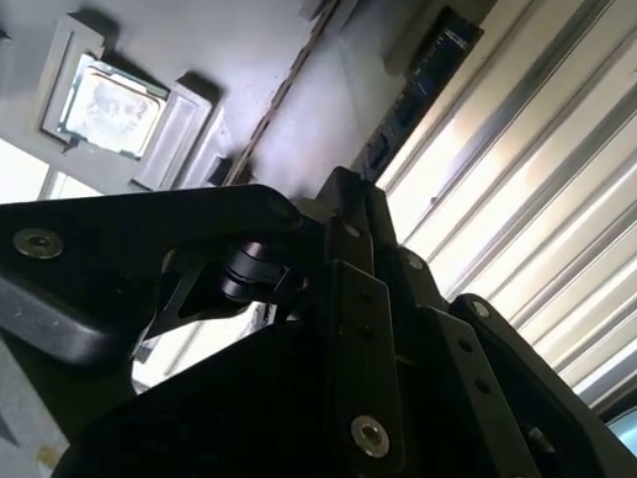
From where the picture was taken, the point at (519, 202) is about 220 millimetres away.
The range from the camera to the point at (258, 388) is 74 millimetres.
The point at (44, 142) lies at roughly 213 millimetres from the camera.
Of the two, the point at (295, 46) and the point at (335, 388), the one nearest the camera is the point at (335, 388).
